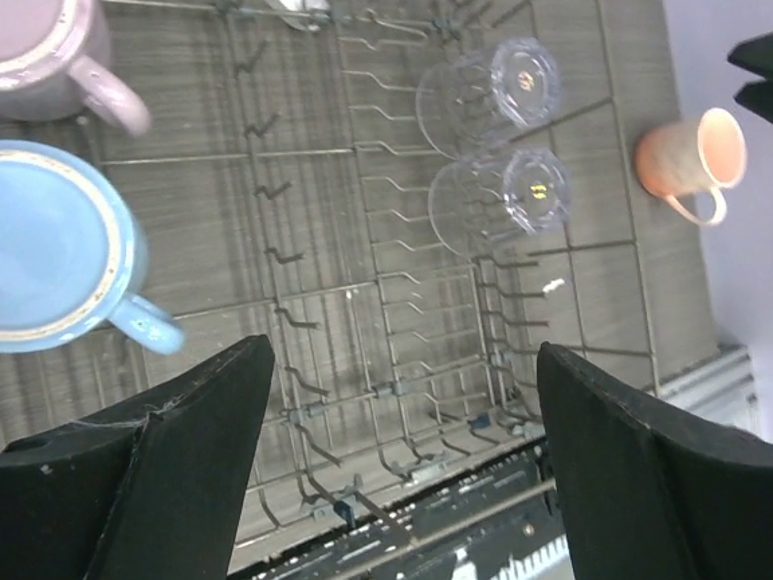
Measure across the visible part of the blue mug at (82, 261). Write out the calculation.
Actual size: about 8.7 cm
Opposite edges: (82, 160), (82, 334)
Size in the image = 334 - 160 = 174 px
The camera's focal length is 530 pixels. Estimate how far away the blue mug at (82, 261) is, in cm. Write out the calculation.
Depth = focal length * actual size / size in the image = 530 * 8.7 / 174 = 26.5 cm
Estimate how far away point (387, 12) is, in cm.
48.5
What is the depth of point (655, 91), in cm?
67.0
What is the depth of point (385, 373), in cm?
47.1
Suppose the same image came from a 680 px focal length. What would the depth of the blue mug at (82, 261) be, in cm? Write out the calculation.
Depth = focal length * actual size / size in the image = 680 * 8.7 / 174 = 34.0 cm
